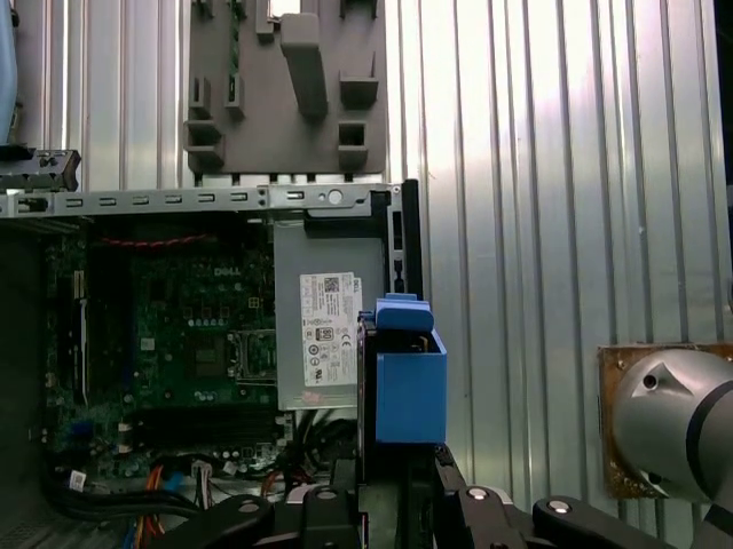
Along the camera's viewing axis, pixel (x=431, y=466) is 13 centimetres out.
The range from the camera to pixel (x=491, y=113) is 49 centimetres.
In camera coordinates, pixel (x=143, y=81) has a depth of 48 centimetres.
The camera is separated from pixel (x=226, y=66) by 47 centimetres.
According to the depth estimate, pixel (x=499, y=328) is 48 centimetres from the camera.
